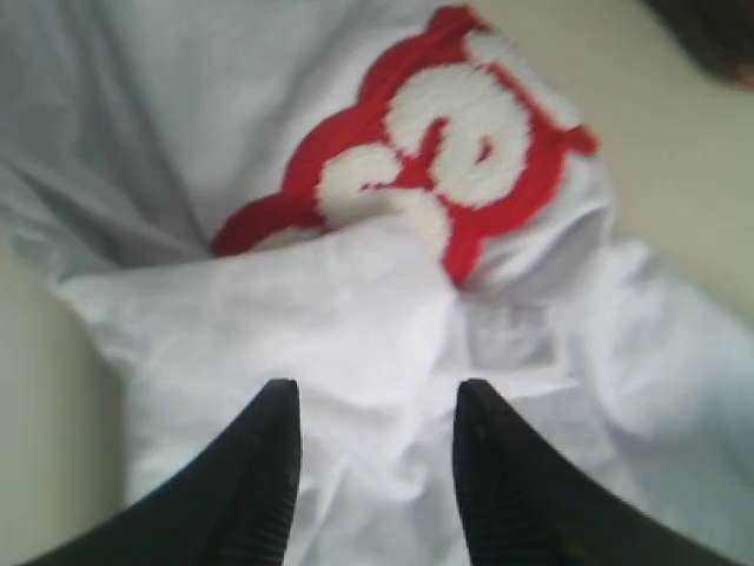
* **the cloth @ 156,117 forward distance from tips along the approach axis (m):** 0.098
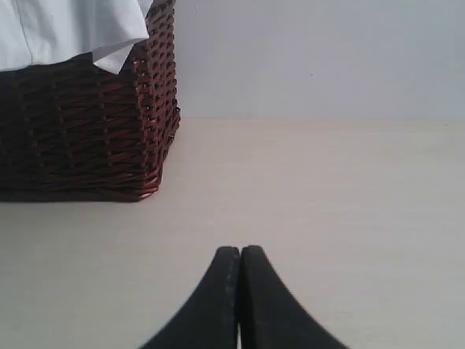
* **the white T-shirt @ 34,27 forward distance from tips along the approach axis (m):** 0.207
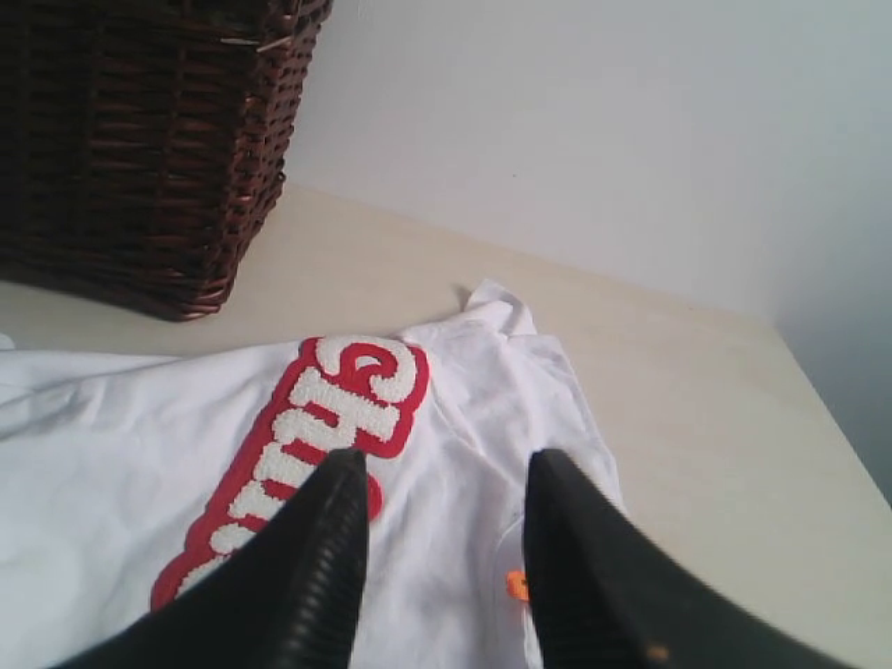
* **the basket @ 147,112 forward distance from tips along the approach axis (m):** 0.314
